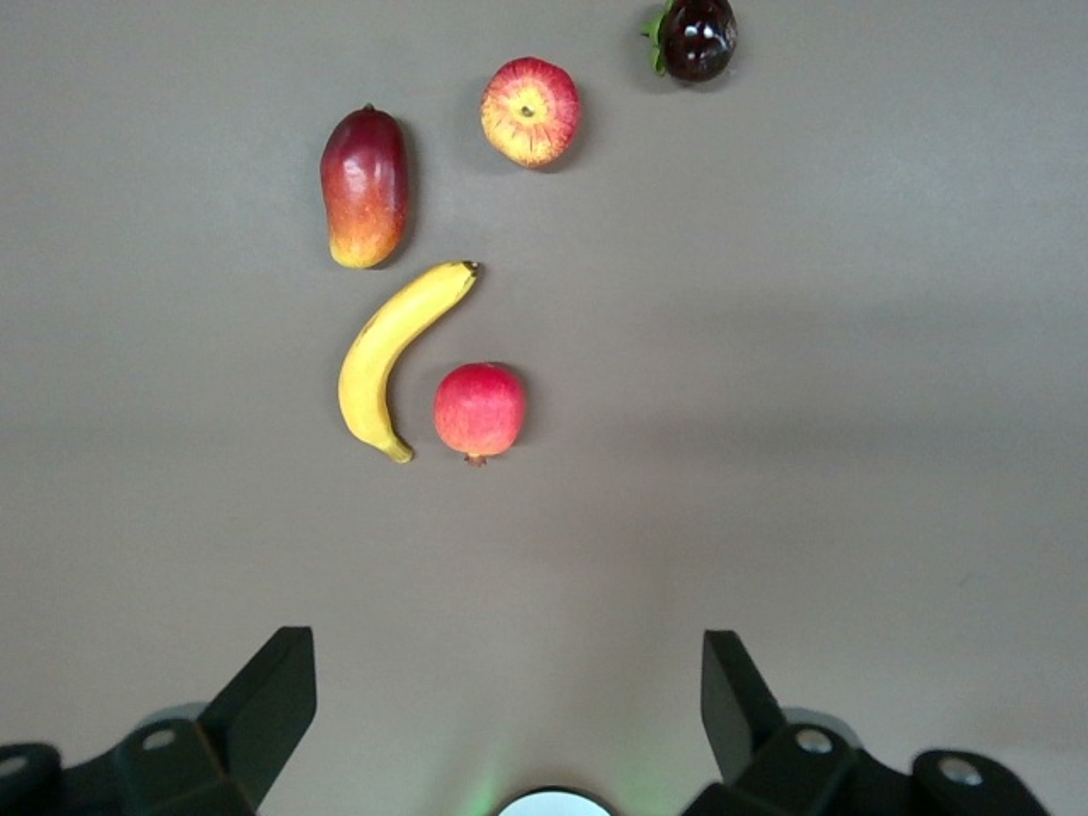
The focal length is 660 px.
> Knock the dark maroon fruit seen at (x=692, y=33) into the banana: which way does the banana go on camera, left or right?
left
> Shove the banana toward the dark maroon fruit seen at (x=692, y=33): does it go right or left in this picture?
right
